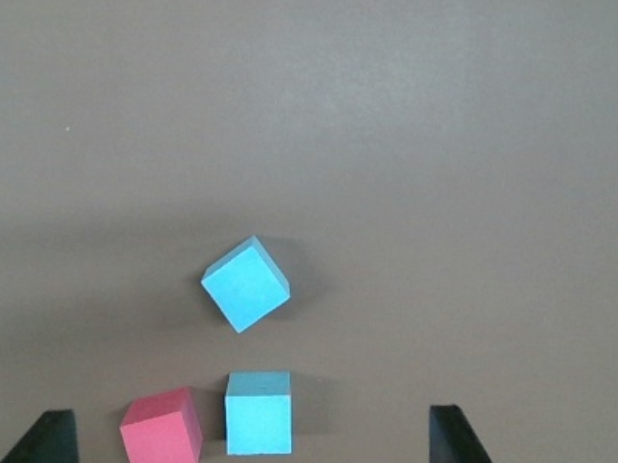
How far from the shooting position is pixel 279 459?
2.106 ft

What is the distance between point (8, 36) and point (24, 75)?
0.039 m

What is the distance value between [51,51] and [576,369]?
62.5 centimetres

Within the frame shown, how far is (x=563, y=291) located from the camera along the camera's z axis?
2.072 feet

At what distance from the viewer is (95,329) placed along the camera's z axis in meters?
0.608

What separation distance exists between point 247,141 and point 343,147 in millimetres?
95

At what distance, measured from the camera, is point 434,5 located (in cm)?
57.7

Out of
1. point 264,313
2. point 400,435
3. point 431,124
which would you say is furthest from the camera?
point 400,435

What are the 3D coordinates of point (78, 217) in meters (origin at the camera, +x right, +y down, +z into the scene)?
(-0.229, -0.014, 0.589)

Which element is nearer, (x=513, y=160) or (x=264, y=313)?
(x=264, y=313)

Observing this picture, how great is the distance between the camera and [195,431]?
60.3 cm

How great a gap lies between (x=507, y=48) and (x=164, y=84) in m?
0.339

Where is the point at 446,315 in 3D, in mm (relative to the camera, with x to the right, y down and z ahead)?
(142, 86, 628)

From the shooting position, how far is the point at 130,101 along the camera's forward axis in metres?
0.574

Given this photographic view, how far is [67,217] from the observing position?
0.588 m

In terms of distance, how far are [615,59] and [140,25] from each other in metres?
0.472

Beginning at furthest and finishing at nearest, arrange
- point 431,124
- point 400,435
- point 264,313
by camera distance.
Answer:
1. point 400,435
2. point 431,124
3. point 264,313

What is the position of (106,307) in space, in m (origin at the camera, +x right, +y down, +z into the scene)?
(-0.205, 0.076, 0.605)

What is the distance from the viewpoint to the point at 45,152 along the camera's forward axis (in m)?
0.576

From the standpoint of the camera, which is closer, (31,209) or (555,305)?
(31,209)

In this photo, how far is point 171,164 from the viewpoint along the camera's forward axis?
1.922 ft

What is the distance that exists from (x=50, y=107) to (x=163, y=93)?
0.111m

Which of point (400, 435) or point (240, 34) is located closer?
point (240, 34)
